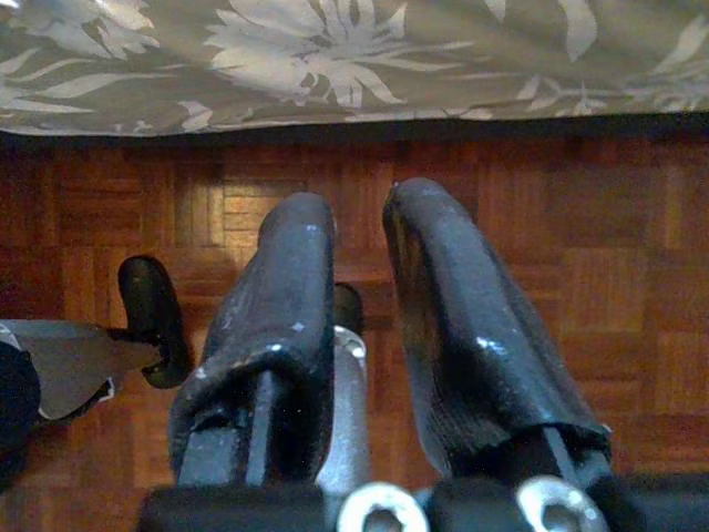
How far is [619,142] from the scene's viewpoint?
2.204 feet

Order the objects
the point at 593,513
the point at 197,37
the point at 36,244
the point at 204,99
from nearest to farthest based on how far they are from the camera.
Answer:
1. the point at 593,513
2. the point at 197,37
3. the point at 204,99
4. the point at 36,244

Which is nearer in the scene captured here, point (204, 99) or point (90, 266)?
point (204, 99)

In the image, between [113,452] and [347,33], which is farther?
[113,452]

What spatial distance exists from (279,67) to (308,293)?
341 millimetres

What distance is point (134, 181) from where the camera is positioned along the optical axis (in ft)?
2.204

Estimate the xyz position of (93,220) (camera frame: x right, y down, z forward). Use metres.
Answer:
(-0.389, -0.064, 0.673)

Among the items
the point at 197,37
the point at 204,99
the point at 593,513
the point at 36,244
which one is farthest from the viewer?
the point at 36,244

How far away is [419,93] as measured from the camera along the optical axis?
42.1 centimetres

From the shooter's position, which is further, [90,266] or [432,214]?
[90,266]

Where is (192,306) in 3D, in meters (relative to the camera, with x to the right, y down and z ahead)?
(-0.241, 0.068, 0.677)

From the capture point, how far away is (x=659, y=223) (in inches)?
26.78

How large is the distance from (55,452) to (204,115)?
61.0cm

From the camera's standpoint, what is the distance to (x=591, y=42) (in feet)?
1.147

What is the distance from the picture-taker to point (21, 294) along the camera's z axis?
67.7 cm

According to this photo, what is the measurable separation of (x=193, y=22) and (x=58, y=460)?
2.365ft

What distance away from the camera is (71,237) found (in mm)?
674

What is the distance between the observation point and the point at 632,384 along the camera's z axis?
0.692 meters

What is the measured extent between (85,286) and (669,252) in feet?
2.967

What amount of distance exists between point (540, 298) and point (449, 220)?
67.5 cm

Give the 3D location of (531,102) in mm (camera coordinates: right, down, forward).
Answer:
(185, -162, 447)

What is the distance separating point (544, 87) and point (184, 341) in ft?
1.931

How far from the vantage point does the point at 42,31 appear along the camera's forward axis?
0.294 metres
